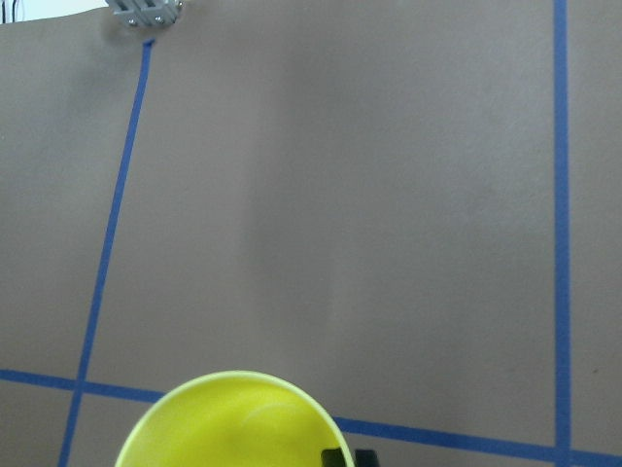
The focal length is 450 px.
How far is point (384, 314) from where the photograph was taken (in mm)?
365

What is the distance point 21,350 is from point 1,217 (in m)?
0.148

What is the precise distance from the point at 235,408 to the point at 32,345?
315 millimetres

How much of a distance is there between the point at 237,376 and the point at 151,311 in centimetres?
25.3

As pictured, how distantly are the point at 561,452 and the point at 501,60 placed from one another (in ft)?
1.071

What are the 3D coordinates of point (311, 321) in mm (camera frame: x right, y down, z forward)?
(0, 75, 375)

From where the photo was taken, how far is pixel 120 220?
441 millimetres

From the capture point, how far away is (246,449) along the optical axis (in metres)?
0.215

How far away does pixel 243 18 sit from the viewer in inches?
19.13

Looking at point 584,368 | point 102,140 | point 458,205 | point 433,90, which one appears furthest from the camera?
point 102,140

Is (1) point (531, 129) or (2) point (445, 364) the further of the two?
(1) point (531, 129)

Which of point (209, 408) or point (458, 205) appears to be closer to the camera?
point (209, 408)

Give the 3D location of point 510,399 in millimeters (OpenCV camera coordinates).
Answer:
(147, 123, 329)

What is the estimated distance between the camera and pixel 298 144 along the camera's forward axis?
1.401ft

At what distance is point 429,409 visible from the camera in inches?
13.28

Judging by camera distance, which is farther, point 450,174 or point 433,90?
point 433,90

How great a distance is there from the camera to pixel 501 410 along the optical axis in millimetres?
328

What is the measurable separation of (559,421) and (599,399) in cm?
3.2

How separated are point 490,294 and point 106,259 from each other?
0.348 m

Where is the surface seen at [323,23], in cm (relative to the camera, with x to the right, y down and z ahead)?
(1.2, -21.5, 46.3)

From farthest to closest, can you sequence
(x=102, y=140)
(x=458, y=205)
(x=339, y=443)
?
(x=102, y=140)
(x=458, y=205)
(x=339, y=443)

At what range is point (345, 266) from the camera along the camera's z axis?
383 millimetres

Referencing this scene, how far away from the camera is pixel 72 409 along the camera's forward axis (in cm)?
39.2
